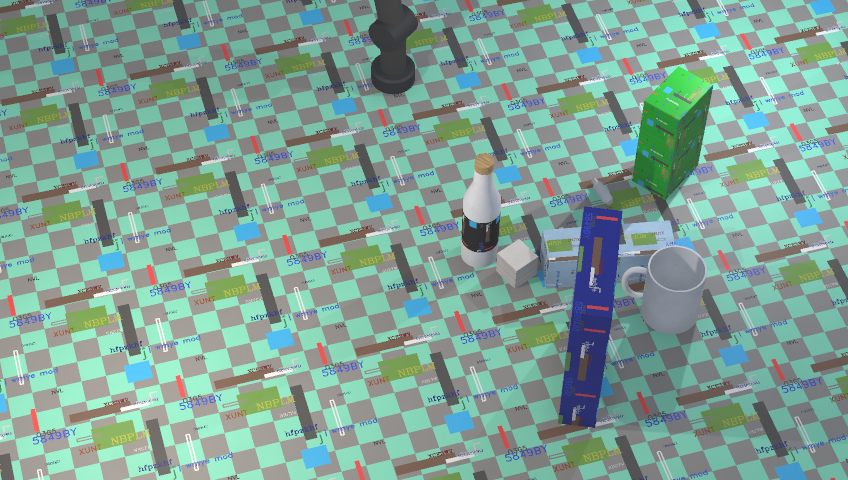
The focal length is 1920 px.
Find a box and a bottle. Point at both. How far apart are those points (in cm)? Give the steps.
Box: pixel (671, 132), depth ≈ 309.1 cm
Bottle: pixel (481, 216), depth ≈ 301.8 cm
Gap in the image plane ≈ 33.6 cm
Depth gap = 309.1 - 301.8 = 7.3 cm
Distance = sqrt(gap in the image plane^2 + depth gap^2) = sqrt(33.6^2 + 7.3^2) = 34.4 cm
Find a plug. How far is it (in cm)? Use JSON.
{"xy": [602, 191], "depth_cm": 320.3}
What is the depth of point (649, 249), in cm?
306.2
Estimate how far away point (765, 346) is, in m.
3.032
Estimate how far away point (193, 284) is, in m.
3.091
